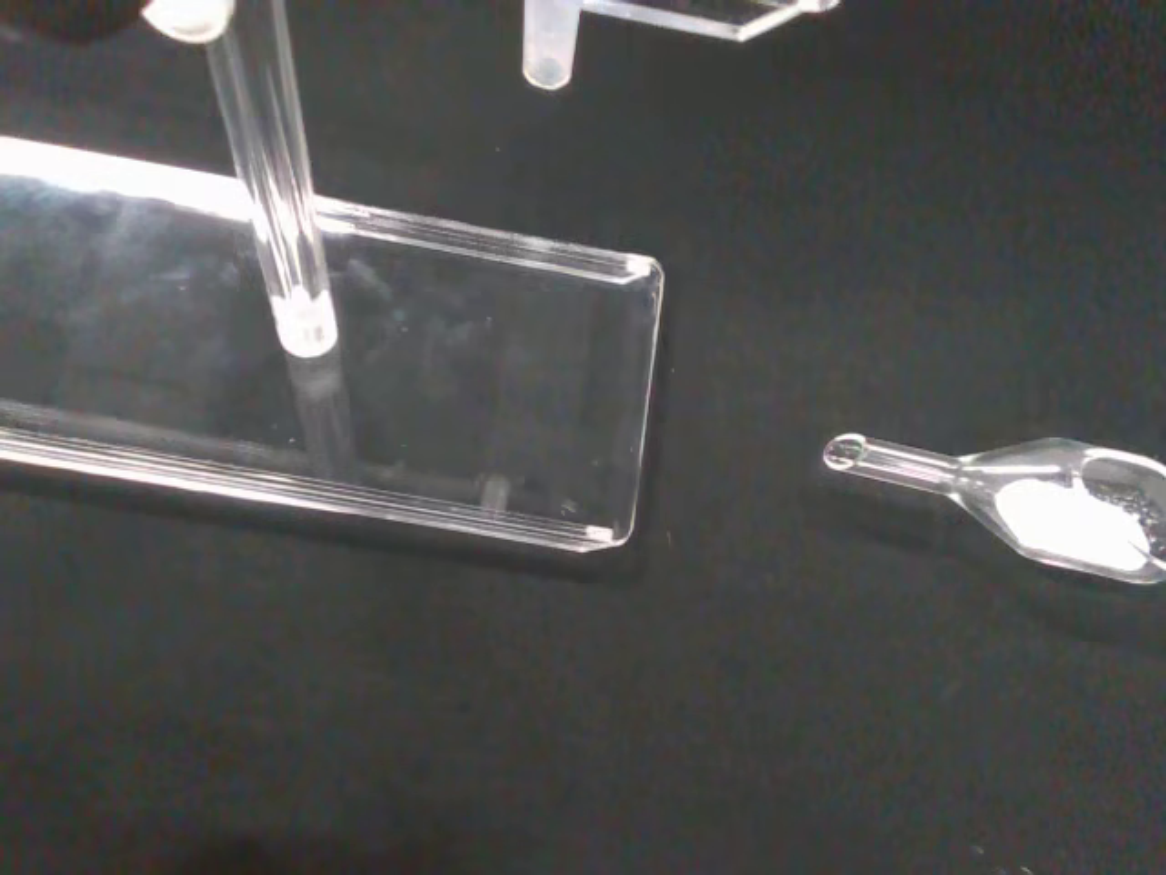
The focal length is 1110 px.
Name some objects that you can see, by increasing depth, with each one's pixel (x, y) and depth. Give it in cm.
clear plastic object: [1068, 504], 31.5 cm
clear rectangular tray: [478, 381], 32.3 cm

